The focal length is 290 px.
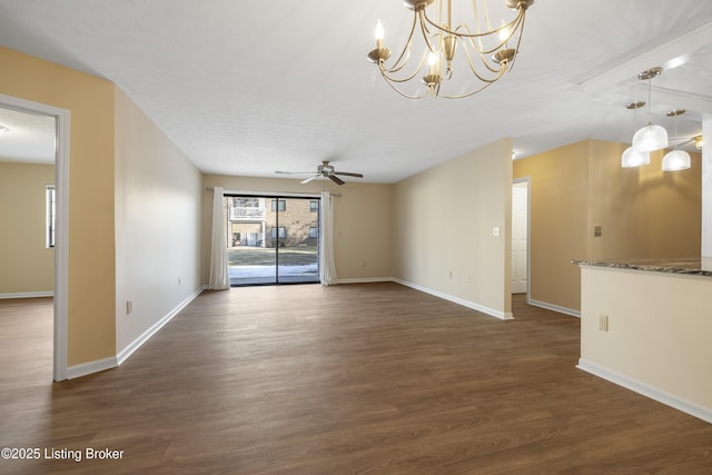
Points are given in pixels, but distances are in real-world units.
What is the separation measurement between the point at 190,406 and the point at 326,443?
1.01m

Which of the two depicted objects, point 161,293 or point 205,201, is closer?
point 161,293

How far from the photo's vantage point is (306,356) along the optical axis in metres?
2.78

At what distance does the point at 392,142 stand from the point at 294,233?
13.3 ft

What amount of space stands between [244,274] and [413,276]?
4792mm

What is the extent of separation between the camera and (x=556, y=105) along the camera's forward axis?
2973 millimetres

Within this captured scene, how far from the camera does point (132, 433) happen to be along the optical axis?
168cm

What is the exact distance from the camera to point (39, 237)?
5.31 meters

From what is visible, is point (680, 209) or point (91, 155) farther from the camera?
point (680, 209)

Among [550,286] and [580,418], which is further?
[550,286]

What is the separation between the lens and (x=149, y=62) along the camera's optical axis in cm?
220

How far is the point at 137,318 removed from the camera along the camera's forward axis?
9.78 ft

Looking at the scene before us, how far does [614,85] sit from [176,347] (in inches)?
183

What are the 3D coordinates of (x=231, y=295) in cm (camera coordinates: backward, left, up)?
(-566, 243, -113)

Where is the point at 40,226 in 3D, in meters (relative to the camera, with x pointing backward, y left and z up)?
(-5.30, 5.79, 0.20)

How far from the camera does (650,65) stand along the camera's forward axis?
6.93 feet

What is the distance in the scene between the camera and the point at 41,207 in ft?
17.5

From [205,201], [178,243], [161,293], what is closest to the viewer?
[161,293]

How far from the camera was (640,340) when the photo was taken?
2.17 m

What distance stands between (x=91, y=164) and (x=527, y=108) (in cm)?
411

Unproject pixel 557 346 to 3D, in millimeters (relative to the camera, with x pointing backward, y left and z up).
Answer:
(-3053, -2133, -1152)

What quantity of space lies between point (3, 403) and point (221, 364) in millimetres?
1355

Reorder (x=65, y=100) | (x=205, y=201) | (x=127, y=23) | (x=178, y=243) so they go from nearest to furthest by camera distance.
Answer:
(x=127, y=23) < (x=65, y=100) < (x=178, y=243) < (x=205, y=201)
